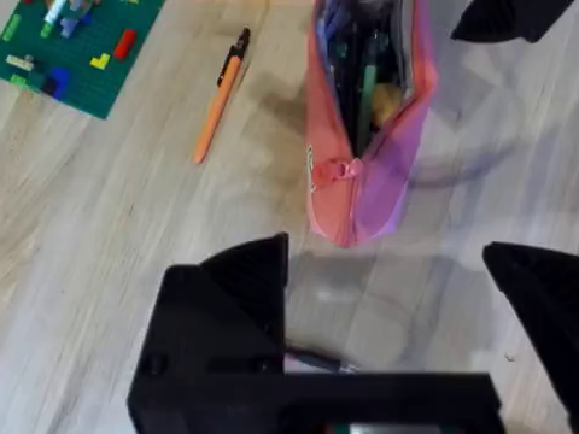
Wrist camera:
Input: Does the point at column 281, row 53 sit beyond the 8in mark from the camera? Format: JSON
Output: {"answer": true}
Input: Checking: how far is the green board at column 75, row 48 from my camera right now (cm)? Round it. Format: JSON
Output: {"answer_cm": 47}
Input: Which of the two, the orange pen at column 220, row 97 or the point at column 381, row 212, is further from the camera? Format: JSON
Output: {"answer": "orange pen at column 220, row 97"}
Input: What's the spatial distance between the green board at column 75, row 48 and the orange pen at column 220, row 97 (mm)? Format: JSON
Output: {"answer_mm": 174}
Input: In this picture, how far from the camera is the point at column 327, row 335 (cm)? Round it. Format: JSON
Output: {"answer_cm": 38}
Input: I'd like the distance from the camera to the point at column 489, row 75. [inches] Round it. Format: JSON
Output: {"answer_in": 16}
